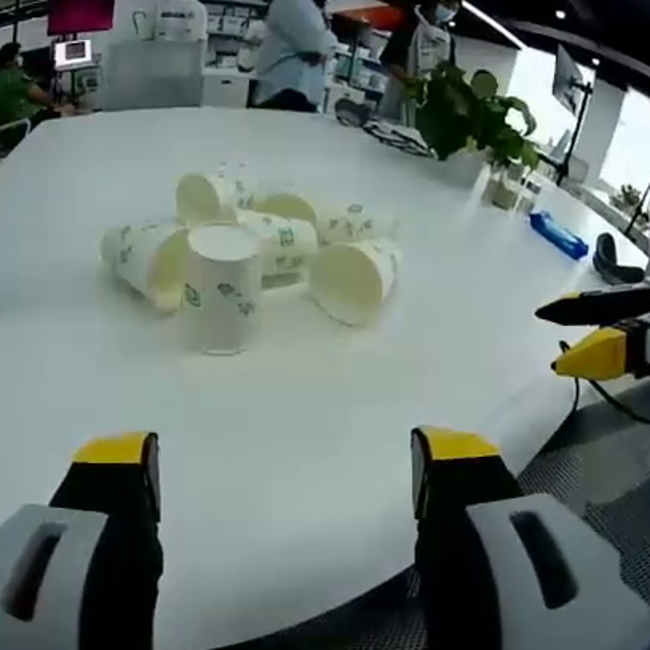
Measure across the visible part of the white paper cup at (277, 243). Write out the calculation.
True span ≈ 5.4 cm
Edge pixels: (277, 216), (277, 273)
Span in the image = 273 - 216 = 57 px
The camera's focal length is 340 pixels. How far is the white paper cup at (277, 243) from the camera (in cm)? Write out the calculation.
Depth = focal length × true span / span in the image = 340 × 5.4 / 57 = 32.2 cm
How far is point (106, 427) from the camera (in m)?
0.19
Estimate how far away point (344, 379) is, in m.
0.26
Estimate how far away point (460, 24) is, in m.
4.26
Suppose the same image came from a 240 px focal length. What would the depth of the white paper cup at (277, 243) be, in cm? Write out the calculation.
Depth = focal length × true span / span in the image = 240 × 5.4 / 57 = 22.7 cm
